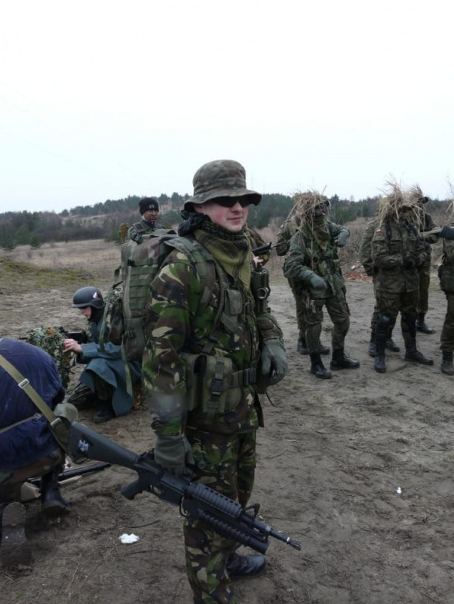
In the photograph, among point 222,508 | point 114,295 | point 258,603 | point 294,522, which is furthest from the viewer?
point 114,295

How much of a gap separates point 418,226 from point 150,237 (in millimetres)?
4034

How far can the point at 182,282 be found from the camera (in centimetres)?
213

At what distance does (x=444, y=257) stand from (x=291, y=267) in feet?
6.03

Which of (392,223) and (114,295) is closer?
(114,295)

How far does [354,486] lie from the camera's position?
361cm

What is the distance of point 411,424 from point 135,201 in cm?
6489

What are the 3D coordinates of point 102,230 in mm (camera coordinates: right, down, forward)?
(-8947, -5182, 35682)

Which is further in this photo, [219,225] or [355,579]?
[355,579]

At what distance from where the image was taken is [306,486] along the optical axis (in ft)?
11.9

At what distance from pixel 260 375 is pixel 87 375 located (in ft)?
8.77

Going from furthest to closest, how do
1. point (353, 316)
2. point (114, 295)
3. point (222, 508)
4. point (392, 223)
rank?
point (353, 316) → point (392, 223) → point (114, 295) → point (222, 508)

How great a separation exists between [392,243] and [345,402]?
6.65ft

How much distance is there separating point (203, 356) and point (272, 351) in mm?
457

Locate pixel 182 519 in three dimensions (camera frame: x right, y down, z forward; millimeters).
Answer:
(-289, 1422, 3244)

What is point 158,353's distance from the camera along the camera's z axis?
6.95 ft

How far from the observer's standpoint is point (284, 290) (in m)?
11.9

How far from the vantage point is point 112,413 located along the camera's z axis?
4868 millimetres

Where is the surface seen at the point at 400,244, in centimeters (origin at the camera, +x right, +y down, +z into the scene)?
(205, -68, 589)

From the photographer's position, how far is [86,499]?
11.3 ft

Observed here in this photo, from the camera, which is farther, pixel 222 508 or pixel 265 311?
pixel 265 311

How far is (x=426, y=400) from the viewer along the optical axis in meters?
5.12

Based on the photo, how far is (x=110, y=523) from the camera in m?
3.19
